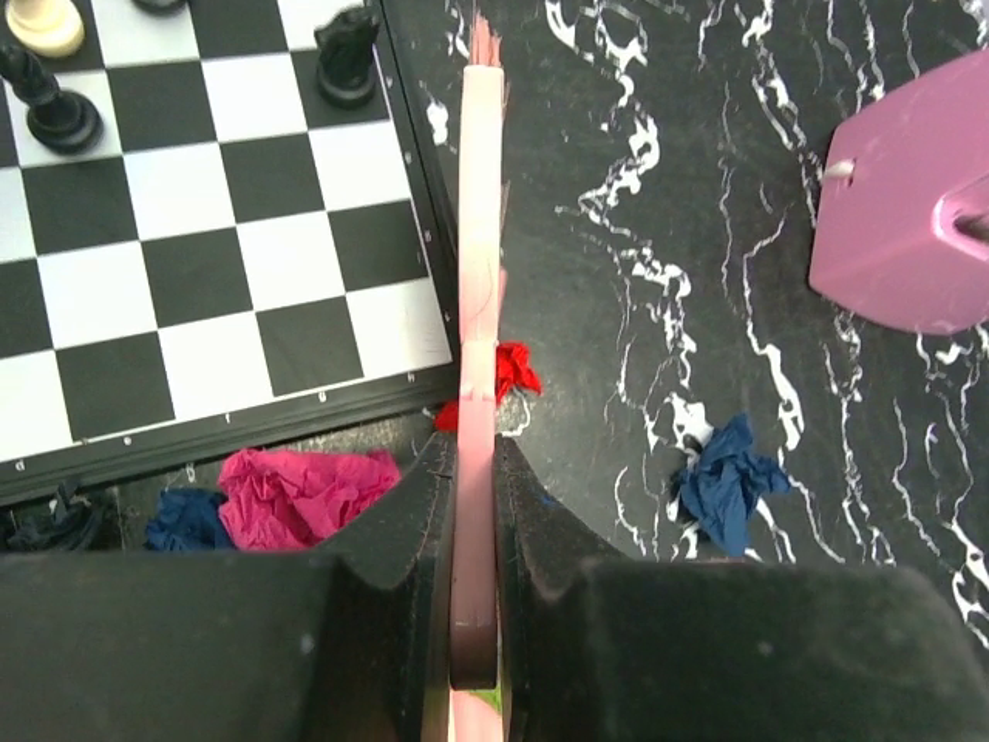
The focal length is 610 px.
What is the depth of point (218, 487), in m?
0.243
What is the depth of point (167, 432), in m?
0.223
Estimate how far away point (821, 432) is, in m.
0.303
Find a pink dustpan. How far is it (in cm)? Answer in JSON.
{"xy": [901, 243], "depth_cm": 26.7}
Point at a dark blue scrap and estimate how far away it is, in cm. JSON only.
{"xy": [722, 487], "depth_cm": 27.2}
